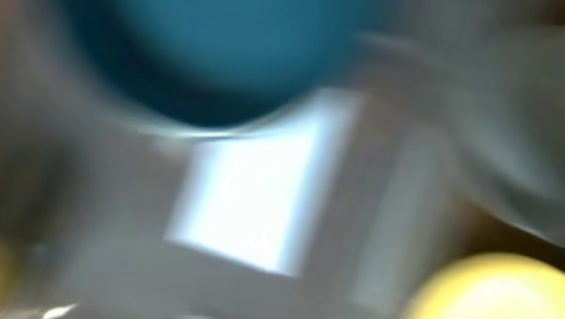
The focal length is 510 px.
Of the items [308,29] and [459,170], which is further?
[459,170]

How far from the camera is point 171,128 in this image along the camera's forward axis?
0.24 m

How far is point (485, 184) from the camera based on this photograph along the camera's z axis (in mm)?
327

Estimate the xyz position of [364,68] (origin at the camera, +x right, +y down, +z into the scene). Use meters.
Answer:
(0.054, -0.059, 0.335)

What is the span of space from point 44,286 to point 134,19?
173 millimetres

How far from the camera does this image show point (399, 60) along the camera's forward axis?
1.107 feet

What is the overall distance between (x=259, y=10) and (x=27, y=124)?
0.544 feet

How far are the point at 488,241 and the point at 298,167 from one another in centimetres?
13.0

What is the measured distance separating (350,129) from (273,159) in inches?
2.09

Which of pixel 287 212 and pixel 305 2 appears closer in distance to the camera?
pixel 305 2

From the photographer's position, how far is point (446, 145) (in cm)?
33.0

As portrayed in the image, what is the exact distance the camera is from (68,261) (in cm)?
31.6

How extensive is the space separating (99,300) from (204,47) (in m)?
0.17

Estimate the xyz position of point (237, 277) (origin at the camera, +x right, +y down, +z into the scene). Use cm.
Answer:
(-2.8, 7.3, 31.6)

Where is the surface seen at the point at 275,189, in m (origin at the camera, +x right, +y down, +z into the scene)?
(-0.004, 0.019, 0.323)

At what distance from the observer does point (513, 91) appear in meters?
0.34

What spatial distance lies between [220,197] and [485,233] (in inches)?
6.72

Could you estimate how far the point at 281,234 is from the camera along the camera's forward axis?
0.32m

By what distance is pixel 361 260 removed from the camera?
1.047 ft

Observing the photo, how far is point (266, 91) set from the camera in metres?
0.30

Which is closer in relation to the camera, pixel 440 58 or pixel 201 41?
pixel 201 41
